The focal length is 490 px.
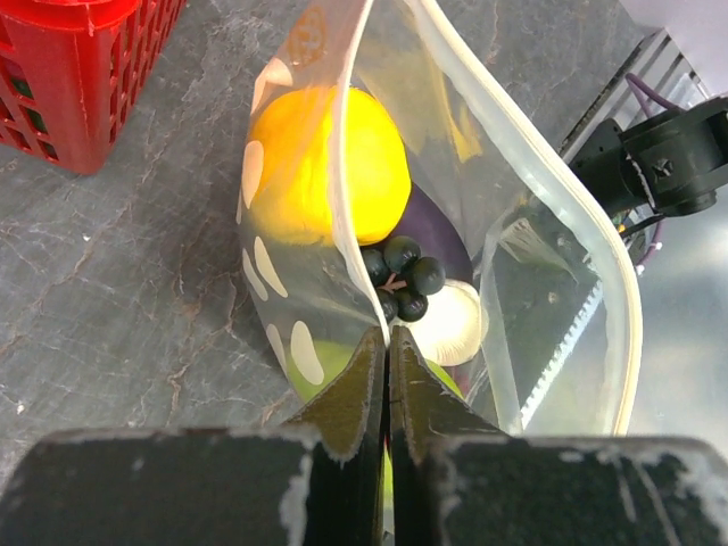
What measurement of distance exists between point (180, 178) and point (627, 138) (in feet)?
1.210

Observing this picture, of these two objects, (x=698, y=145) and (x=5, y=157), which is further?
(x=698, y=145)

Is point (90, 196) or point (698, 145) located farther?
point (698, 145)

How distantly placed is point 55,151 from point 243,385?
0.595 feet

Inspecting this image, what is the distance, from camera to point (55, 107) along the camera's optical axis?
8.23 inches

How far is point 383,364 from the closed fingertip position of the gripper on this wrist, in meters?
0.035

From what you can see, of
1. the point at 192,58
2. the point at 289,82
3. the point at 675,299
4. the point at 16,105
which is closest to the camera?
the point at 289,82

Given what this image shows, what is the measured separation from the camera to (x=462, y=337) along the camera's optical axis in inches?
9.32

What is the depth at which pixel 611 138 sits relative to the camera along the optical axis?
524 mm

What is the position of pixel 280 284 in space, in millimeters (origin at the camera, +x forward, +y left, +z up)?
(211, 35, -5)

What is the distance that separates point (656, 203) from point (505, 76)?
0.198m

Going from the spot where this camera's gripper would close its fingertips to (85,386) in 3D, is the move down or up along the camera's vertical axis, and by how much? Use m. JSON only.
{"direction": "down", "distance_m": 0.049}

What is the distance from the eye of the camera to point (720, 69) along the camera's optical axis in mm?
620

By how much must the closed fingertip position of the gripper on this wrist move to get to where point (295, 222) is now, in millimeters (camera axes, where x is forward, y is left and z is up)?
(34, 33, 38)

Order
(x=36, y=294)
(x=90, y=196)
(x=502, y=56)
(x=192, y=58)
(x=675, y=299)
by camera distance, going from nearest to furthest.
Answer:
1. (x=36, y=294)
2. (x=90, y=196)
3. (x=192, y=58)
4. (x=502, y=56)
5. (x=675, y=299)

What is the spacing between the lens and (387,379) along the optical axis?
10.8 cm

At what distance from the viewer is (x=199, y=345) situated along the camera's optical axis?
0.335 metres

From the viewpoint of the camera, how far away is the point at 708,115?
367 mm

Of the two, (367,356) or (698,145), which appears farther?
(698,145)

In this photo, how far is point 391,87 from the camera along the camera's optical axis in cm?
20.8

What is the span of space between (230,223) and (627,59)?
53.5 centimetres

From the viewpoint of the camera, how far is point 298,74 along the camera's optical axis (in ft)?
0.623

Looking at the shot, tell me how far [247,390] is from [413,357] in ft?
0.830

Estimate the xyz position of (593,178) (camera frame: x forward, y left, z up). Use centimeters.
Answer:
(46.3, -22.3, 9.2)

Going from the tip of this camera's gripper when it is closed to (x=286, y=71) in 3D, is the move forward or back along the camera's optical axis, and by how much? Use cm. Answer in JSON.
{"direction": "forward", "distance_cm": 5.1}

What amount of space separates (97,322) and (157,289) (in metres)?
0.040

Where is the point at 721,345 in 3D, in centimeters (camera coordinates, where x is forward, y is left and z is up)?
(55.7, -42.8, -8.7)
